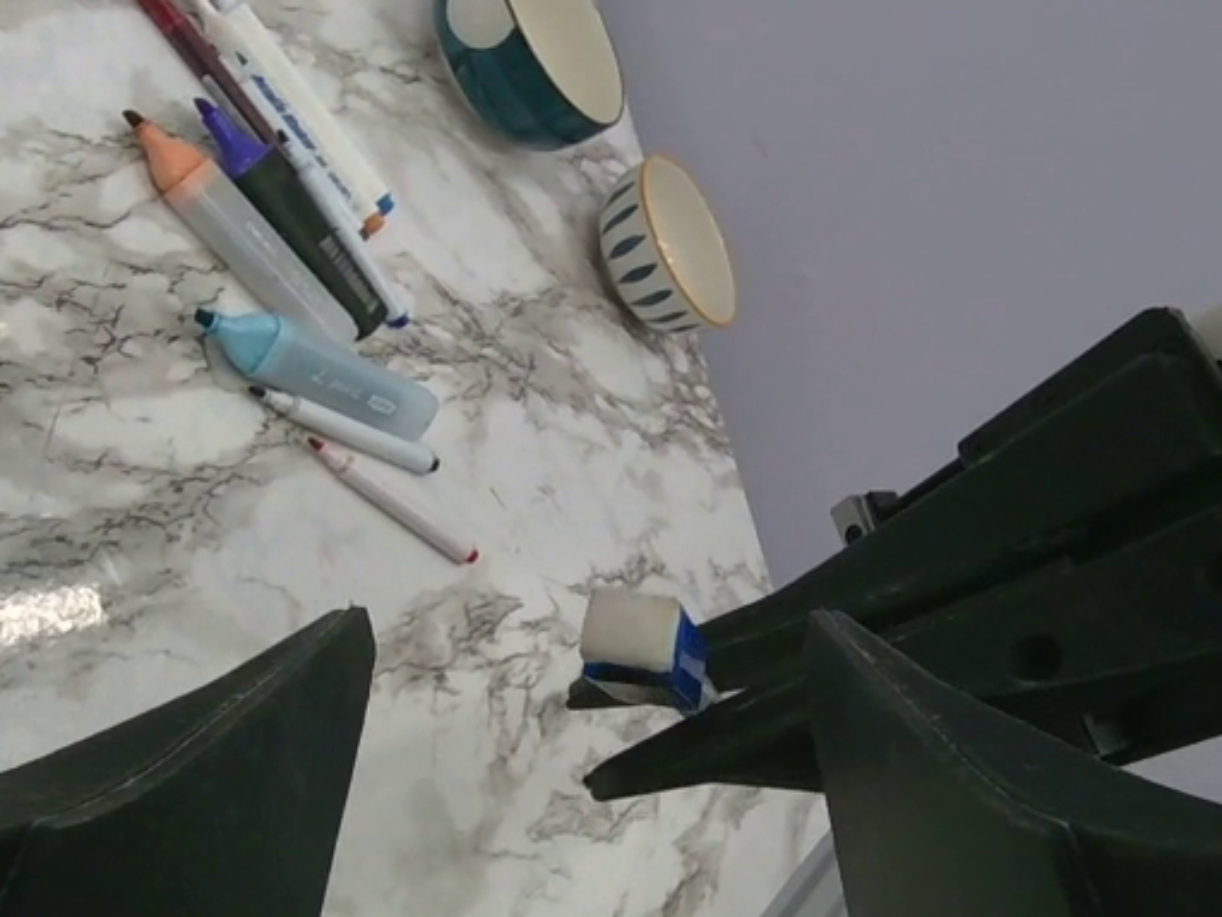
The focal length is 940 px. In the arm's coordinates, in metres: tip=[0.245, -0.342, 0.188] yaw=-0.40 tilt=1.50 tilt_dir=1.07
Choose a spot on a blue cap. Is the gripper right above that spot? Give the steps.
Blue cap: at (656, 651)
Where the gripper would land: (16, 806)
Error right in the picture ≈ 0.011 m
Error up in the picture ≈ 0.000 m
Picture right, in the arm's axes = (cos(yaw), sin(yaw)) = (cos(-0.40), sin(-0.40)) = (0.921, -0.389)
Picture up, in the arm's axes = (-sin(yaw), cos(yaw)) = (0.389, 0.921)
Move = error right × picture right + error up × picture up = 0.011 × (0.921, -0.389) + 0.000 × (0.389, 0.921) = (0.010, -0.004) m
Goal = tip + move = (0.245, -0.342) + (0.010, -0.004) = (0.255, -0.346) m
Distance to move = √(0.010² + (-0.004)²) = 0.011 m
Lined up (within 0.02 m)? 0.011 < 0.02, so yes
